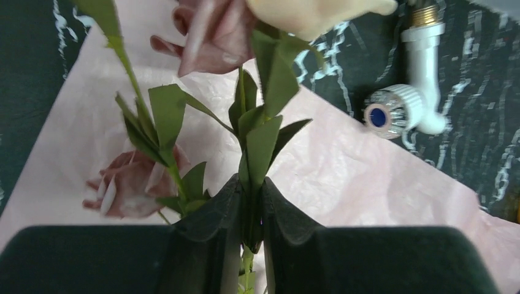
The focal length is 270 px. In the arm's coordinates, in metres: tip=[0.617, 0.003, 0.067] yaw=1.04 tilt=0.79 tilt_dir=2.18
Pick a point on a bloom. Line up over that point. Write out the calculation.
Bloom: pixel (136, 180)
Going straight down, the gripper lands at: (230, 165)
Offset right in the image ≈ -0.061 m
Offset up in the image ≈ -0.003 m
Image right, in the arm's axes = (cos(yaw), sin(yaw)) = (cos(1.04), sin(1.04)) = (0.506, 0.862)
Image up, in the arm's axes = (-sin(yaw), cos(yaw)) = (-0.862, 0.506)
Move = offset right × image right + offset up × image up = -0.061 × (0.506, 0.862) + (-0.003) × (-0.862, 0.506) = (-0.028, -0.054) m
New position = tip + move = (0.617, 0.003) + (-0.028, -0.054) = (0.589, -0.051) m
Distance to move = √((-0.028)² + (-0.054)²) = 0.061 m
Lined up already (within 0.02 m)? 0.061 ≥ 0.02, so no
